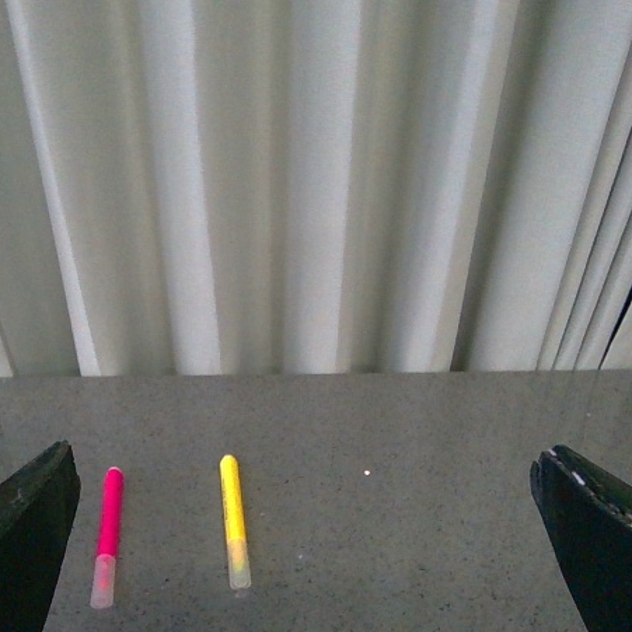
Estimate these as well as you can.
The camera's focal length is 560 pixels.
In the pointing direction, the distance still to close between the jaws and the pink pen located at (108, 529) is 231 millimeters.
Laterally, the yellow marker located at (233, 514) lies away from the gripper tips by 24 millimeters to the left.
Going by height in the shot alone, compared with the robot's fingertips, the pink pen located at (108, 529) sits lower.
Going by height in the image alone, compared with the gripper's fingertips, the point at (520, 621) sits lower.
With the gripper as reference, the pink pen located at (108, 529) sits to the left.
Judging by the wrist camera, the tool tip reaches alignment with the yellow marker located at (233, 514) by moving down.
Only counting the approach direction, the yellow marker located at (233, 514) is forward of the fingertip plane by 246 millimeters.
